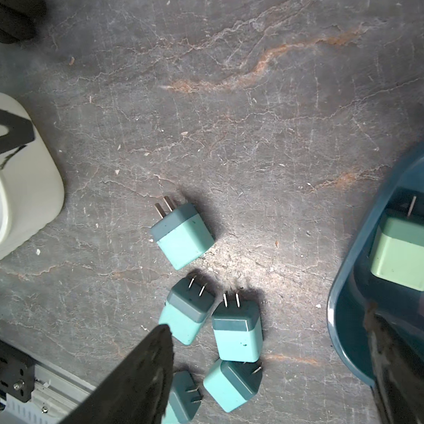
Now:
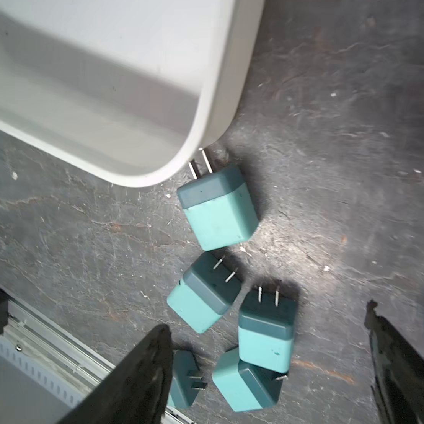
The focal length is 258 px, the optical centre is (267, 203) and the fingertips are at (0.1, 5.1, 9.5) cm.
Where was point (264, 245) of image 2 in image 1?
[225, 262]
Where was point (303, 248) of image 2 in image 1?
[251, 257]
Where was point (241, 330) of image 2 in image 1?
[216, 332]
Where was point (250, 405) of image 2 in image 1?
[236, 401]
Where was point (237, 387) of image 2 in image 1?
[223, 387]
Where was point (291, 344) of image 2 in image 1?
[254, 335]
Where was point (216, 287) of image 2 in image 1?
[192, 301]
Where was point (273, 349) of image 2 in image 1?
[241, 341]
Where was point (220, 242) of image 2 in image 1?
[185, 260]
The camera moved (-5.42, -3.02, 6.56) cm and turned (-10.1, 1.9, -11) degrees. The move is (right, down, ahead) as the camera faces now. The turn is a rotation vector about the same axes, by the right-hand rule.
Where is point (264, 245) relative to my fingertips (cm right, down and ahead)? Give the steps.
Same point in image 1: (225, 262)
Lens distortion: small
Without the rotation = (225, 262) rotated by (10.1, -1.9, 11) degrees = (211, 206)
Parallax in x = 211 - 264 = -53 px
Pixels from centre = 211 - 267 = -56 px
Depth = (focal length * move right - pixels from centre * move ahead) / parallax = (258 * (-5.42) - (-56) * 6.56) / (-53) = (-1398.36 - (-367.36)) / (-53) = -1031 / (-53) = 19.5 cm
Right of the camera ~ -0.2 cm
Down from the camera ~ 2.9 cm
From the fingertips = (right, down, depth) - fingertips = (-0.2, 2.9, 19.5) - (0.1, 5.1, 9.5) = (-0.3, -2.2, 10.0) cm
Between the fingers? no
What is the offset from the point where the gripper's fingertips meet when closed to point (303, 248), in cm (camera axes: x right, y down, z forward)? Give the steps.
Same point in image 1: (251, 257)
Lens distortion: small
Without the rotation = (251, 257) rotated by (10.1, -1.9, 11) degrees = (237, 206)
Parallax in x = 237 - 303 = -66 px
Pixels from centre = 237 - 267 = -30 px
Depth = (focal length * move right - pixels from centre * move ahead) / parallax = (258 * (-5.42) - (-30) * 6.56) / (-66) = (-1398.36 - (-196.8)) / (-66) = -1201.56 / (-66) = 18.2 cm
Right of the camera ~ 2.5 cm
Down from the camera ~ 3.0 cm
From the fingertips = (right, down, depth) - fingertips = (2.5, 3.0, 18.2) - (0.1, 5.1, 9.5) = (2.4, -2.1, 8.7) cm
Between the fingers? no
